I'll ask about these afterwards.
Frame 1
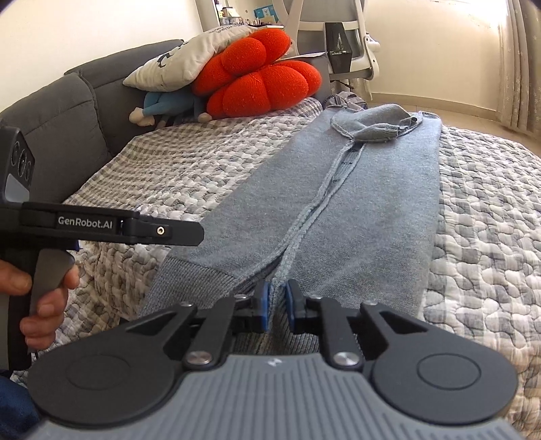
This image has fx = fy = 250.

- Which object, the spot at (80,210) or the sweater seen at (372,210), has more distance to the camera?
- The sweater seen at (372,210) is farther.
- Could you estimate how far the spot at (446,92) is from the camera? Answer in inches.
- 61.9 inches.
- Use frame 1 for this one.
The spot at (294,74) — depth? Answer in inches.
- Maybe 23.2 inches.
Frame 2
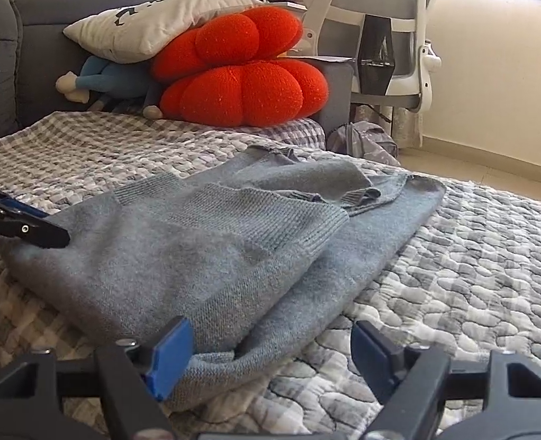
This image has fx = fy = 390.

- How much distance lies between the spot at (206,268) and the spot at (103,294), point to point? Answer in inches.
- I'd say 2.3 inches.
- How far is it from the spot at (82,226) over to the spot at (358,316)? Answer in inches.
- About 8.1 inches apart.
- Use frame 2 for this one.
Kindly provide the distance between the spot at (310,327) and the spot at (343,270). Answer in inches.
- 2.3 inches or so.
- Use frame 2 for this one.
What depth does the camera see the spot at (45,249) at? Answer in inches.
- Estimated at 9.4 inches.
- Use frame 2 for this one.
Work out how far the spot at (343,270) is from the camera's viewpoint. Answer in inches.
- Its depth is about 9.4 inches.
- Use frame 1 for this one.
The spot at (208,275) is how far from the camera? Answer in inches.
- About 7.3 inches from the camera.
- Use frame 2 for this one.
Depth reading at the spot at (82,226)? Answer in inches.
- Maybe 10.8 inches.
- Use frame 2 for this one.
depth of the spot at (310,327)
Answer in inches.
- It's 7.6 inches away.
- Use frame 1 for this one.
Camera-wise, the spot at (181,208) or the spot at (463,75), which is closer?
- Closer: the spot at (181,208)
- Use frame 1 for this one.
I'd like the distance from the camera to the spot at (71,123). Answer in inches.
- I'd say 21.9 inches.
